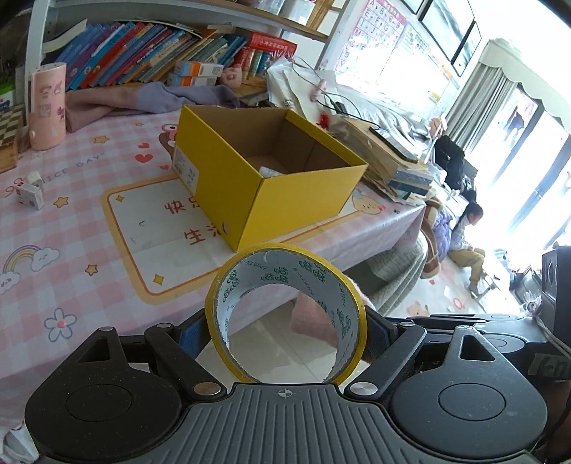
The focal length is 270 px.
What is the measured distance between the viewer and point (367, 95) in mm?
1587

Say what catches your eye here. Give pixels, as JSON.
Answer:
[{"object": "table", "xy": [54, 228]}]

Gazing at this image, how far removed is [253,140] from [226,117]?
9.2 cm

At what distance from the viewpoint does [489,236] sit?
273.5 centimetres

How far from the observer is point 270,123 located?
1.622ft

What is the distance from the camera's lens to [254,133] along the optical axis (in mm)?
488

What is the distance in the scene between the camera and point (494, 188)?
112.43 inches

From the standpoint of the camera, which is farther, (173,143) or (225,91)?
(225,91)

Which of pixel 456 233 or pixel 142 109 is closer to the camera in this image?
pixel 142 109

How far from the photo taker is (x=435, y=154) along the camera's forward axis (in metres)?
2.357

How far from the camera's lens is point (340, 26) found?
0.716 metres

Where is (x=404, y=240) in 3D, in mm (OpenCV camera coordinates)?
(411, -20, 865)

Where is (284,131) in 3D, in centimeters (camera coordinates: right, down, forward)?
(-0.5, -24.0, 52.2)

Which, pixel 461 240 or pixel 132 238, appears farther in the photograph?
pixel 461 240

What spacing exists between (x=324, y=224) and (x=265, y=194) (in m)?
0.196

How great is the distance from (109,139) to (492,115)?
13.371 feet

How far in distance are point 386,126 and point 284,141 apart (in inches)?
53.13

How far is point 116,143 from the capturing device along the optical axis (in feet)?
1.362
